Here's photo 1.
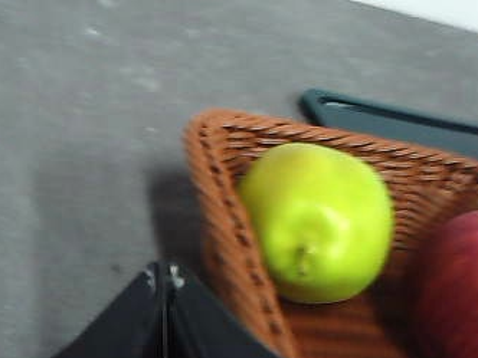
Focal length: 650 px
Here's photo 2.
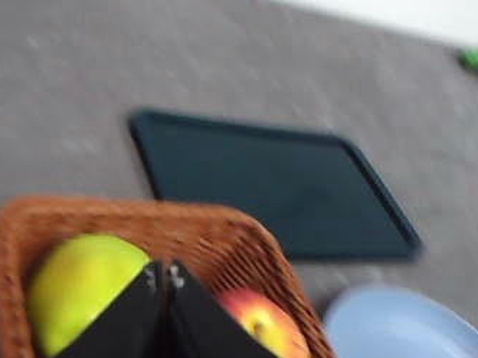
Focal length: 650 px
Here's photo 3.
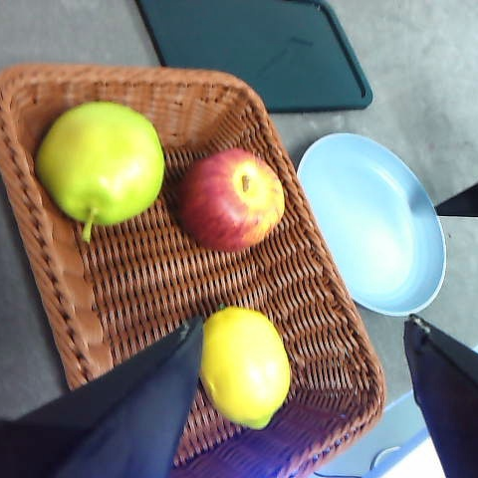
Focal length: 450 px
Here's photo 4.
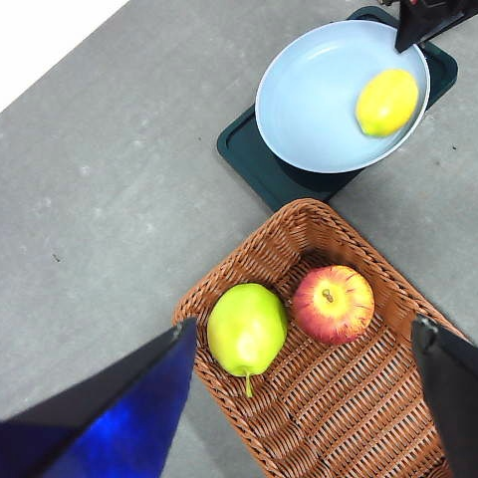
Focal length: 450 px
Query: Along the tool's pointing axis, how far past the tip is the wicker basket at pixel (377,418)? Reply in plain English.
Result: Only counting the approach direction, the wicker basket at pixel (377,418) is forward of the fingertip plane by 0.221 meters.
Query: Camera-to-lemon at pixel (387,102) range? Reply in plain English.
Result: The distance between the camera and the lemon at pixel (387,102) comes out to 0.486 meters.
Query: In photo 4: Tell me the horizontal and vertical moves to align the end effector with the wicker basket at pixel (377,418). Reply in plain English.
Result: In the wrist camera view, aligning the jaws with the wicker basket at pixel (377,418) takes a move of 0.067 meters right and 0.231 meters down.
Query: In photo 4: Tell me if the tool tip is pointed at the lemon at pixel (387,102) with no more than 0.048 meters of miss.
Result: No.
